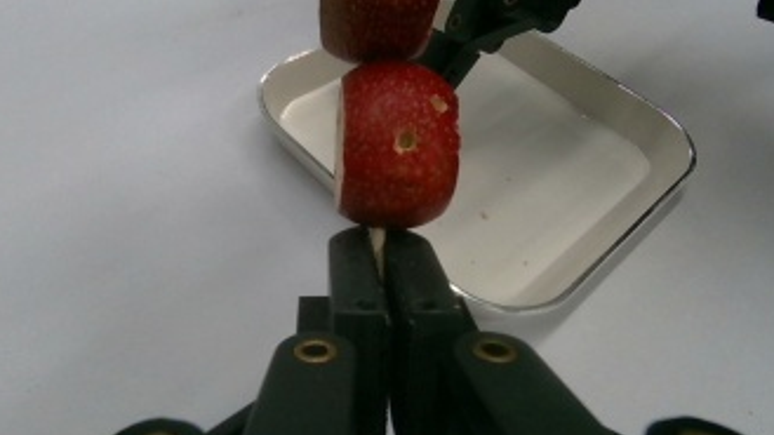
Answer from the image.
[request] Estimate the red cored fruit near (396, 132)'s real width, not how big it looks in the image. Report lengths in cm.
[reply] Approx. 2.2 cm
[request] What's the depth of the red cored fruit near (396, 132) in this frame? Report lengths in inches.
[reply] Approx. 3.5 in
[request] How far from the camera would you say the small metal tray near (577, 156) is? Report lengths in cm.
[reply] Approx. 23.2 cm
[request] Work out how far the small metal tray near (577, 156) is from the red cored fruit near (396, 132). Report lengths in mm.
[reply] Approx. 178 mm
